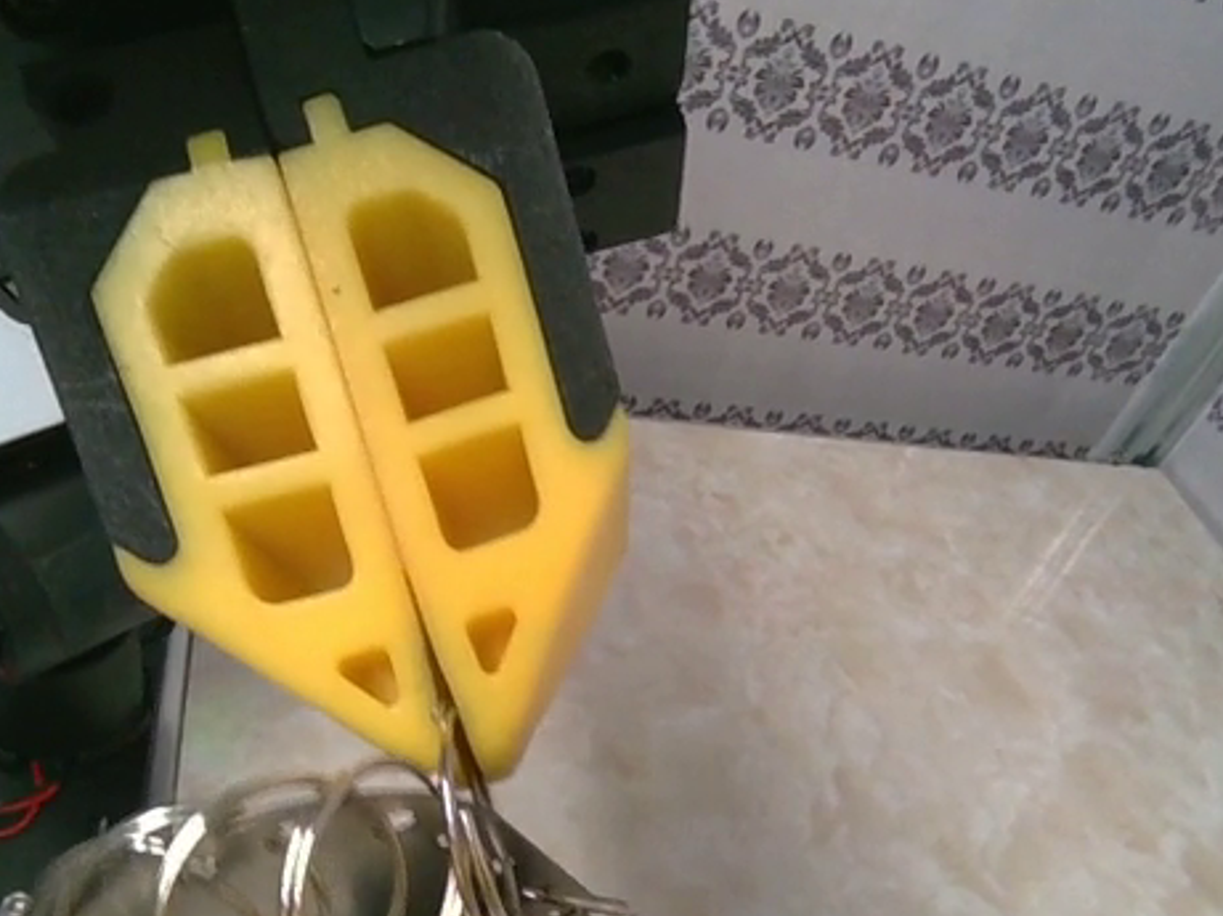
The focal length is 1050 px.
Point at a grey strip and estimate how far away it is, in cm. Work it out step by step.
Location: (797, 86)
Edges: (975, 179), (998, 75)
Size in the image = sqrt((998 - 975)^2 + (179 - 75)^2) = 107 px
Physical size ≈ 6.4 cm
Depth = focal length * physical size / size in the image = 1050 * 6.4 / 107 = 62.8 cm
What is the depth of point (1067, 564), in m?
0.705
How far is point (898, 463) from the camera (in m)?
0.738
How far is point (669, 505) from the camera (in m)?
0.636
